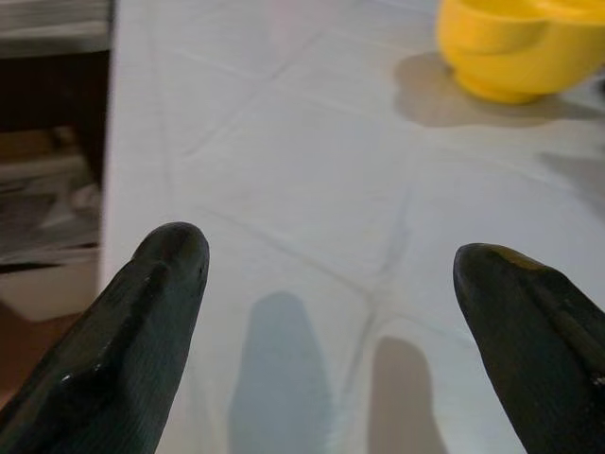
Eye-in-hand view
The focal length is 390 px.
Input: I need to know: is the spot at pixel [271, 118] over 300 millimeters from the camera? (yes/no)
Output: No
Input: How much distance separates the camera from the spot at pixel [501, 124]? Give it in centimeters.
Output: 22.4 centimeters
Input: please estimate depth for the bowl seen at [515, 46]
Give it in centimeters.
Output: 19.6 centimeters
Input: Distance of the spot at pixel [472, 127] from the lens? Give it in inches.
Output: 8.7 inches
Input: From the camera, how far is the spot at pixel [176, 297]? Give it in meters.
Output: 0.076 meters
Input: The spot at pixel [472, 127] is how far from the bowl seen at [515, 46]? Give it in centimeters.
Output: 4.4 centimeters
